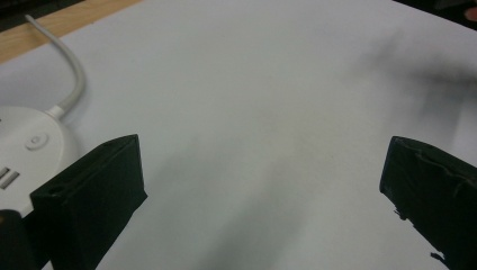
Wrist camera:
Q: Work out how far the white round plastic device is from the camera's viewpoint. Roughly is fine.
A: 189 millimeters
